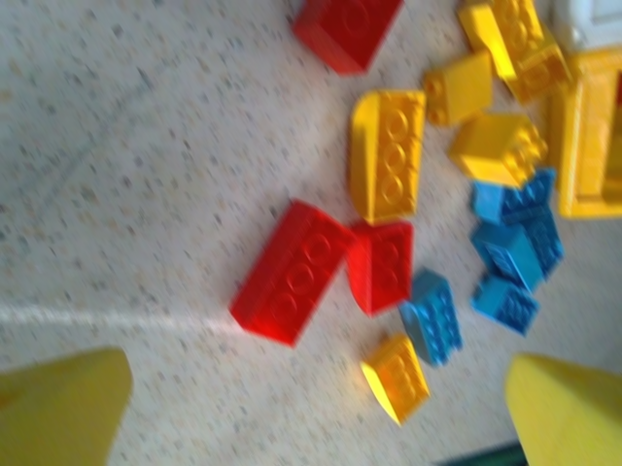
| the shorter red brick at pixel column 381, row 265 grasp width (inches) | 1.5 |
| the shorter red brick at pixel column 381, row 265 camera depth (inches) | 8.1 |
